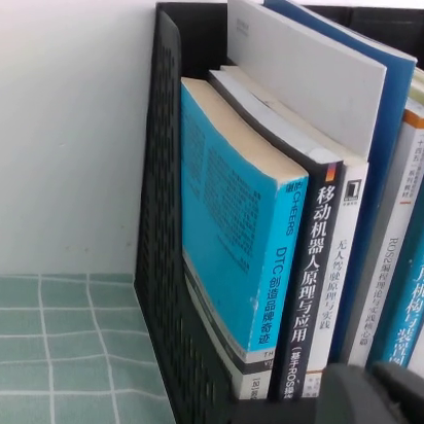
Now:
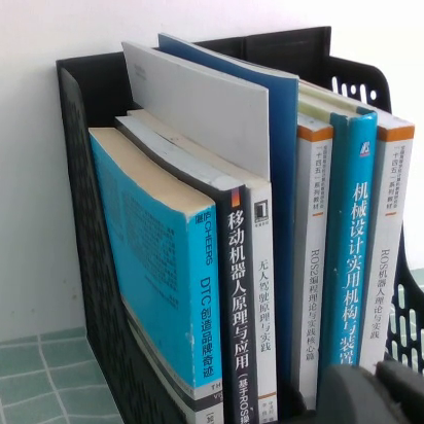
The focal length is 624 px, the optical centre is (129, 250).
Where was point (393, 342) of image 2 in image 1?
out of view
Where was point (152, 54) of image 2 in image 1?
[261, 10]
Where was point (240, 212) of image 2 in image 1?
[332, 188]
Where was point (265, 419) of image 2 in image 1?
[308, 393]
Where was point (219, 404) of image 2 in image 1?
[268, 372]
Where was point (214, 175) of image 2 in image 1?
[311, 146]
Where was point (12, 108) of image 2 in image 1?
[104, 45]
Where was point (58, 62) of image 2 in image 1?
[158, 4]
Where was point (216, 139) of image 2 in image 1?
[316, 110]
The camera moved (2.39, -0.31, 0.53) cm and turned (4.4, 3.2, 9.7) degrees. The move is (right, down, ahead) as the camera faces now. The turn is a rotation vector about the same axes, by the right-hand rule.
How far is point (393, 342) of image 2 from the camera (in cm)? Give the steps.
Match in image 1: out of view, so can't triangulate
Estimated depth: about 59.2 cm
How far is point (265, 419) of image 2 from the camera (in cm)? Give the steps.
Match in image 1: (308, 393)
Lens distortion: small
Corrected for the turn = (308, 393) rotated by (-4.4, -3.2, -9.7) degrees = (299, 412)
Parallax in x = 299 - 265 = 34 px
Pixels from centre = 299 - 129 = 170 px
Depth = (focal length * move right - pixels from centre * move ahead) / parallax = (624 * 2.39 - 170 * 0.53) / 34 = (1491.36 - 90.1) / 34 = 1401.26 / 34 = 41.2 cm
